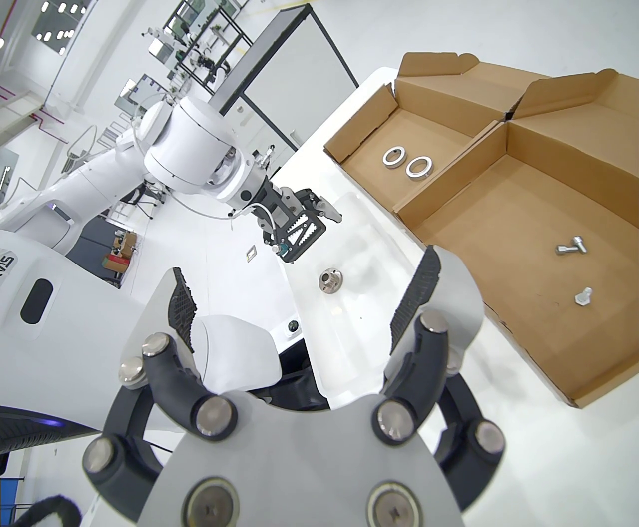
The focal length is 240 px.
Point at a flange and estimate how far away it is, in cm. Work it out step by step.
Position in the image: (330, 280)
Opposite edges: (325, 292), (336, 269)
Apparent span = √((336 − 325)² + (292 − 269)²) = 25 px
Physical span ≈ 5.3 cm
Depth = focal length × physical span ÷ apparent span = 240 × 5.3 ÷ 25 = 50.9 cm
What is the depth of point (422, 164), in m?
0.476
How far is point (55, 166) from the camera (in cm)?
506.5
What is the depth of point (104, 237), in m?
5.109
